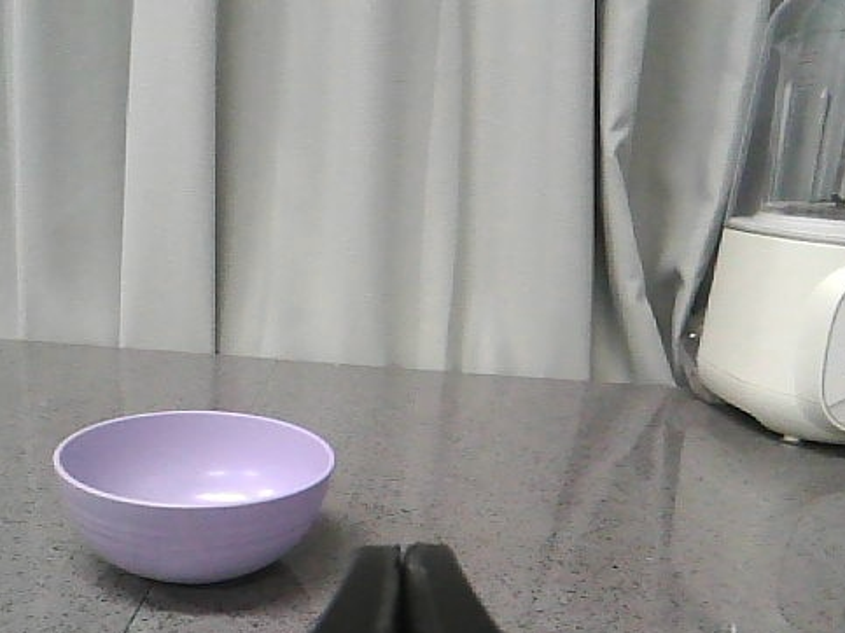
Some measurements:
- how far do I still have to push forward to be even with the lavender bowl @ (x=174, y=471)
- 0.336 metres
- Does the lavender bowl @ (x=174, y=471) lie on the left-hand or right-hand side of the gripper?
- Left
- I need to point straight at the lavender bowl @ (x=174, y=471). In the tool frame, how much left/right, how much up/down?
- Left 0.125 metres, down 0.144 metres
